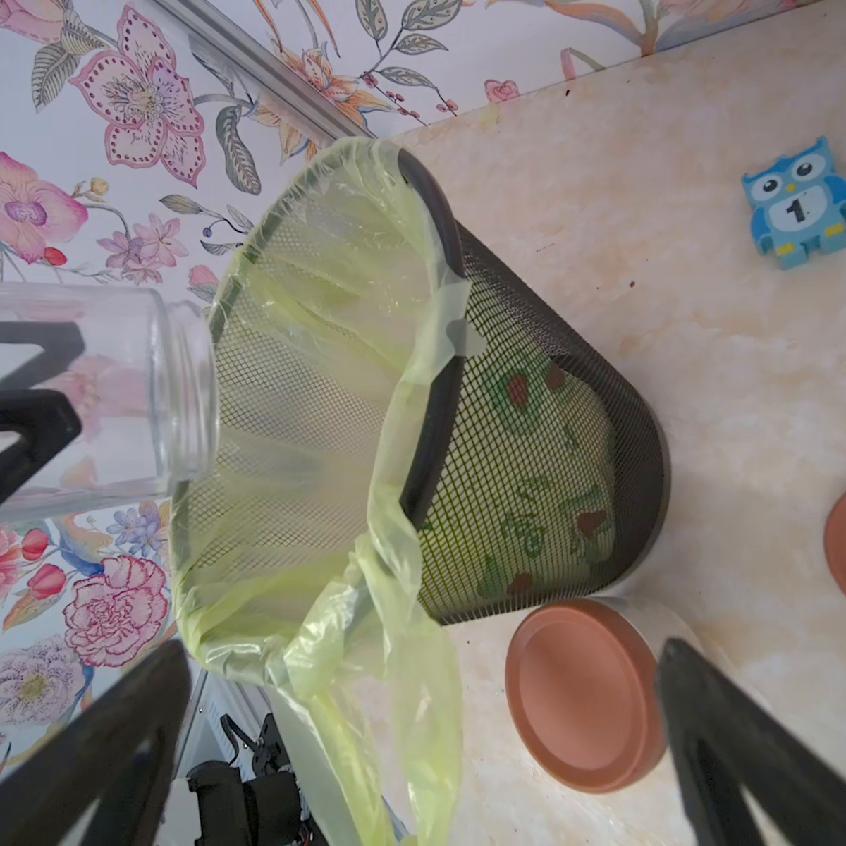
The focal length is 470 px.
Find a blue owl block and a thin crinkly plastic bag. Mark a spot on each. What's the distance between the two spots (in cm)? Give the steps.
Blue owl block: at (805, 204), depth ~ 30.3 cm
Thin crinkly plastic bag: at (340, 301), depth ~ 31.2 cm
Difference in the image plane ~ 30.6 cm
Depth difference = 31.2 - 30.3 = 0.9 cm
Straight-line distance = sqrt(difference in the image plane**2 + depth difference**2) = sqrt(30.6**2 + 0.9**2) = 30.6 cm
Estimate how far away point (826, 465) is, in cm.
28.1
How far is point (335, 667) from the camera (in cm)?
15.0
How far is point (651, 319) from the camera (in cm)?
37.6
